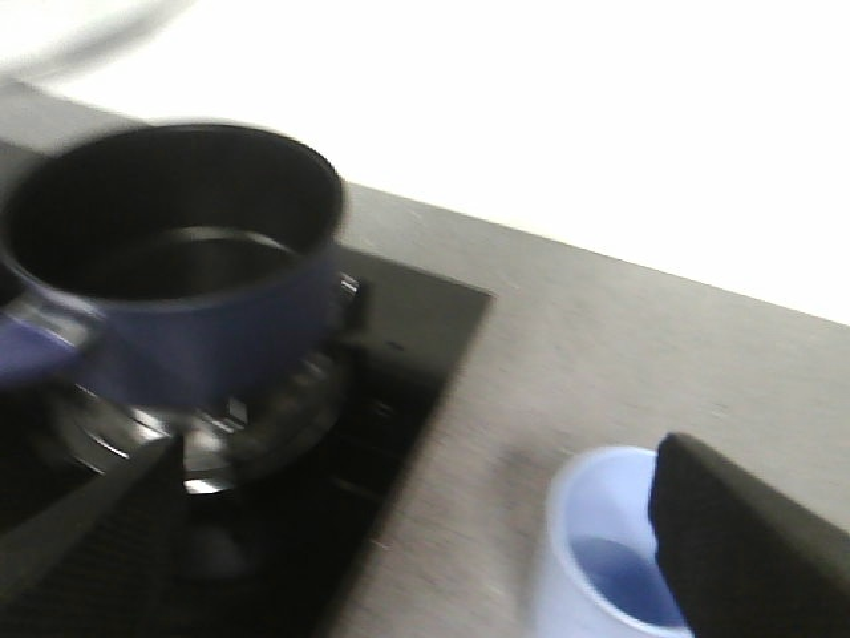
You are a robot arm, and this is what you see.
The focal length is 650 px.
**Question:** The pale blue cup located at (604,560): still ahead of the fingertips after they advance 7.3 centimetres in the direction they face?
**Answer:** yep

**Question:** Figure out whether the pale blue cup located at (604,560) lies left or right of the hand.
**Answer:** right

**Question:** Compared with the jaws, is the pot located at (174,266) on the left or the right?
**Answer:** left

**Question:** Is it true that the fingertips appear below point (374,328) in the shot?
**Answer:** yep

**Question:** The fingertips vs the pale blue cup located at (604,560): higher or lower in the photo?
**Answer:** higher

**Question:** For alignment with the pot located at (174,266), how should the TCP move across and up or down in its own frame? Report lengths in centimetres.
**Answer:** left: 15.3, down: 4.8

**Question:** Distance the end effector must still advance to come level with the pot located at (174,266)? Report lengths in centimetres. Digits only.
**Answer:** 28.7

